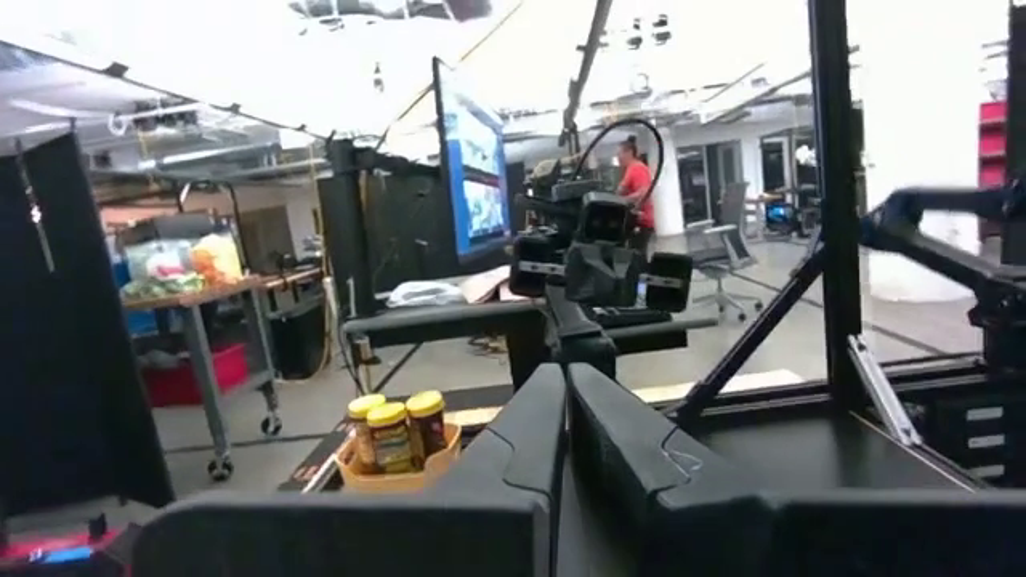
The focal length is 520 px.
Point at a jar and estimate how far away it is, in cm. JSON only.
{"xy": [387, 417], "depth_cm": 65.2}
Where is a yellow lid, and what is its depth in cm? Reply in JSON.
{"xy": [425, 403], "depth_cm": 67.5}
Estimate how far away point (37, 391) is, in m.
2.386
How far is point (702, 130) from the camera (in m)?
4.963
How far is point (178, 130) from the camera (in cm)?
495.6
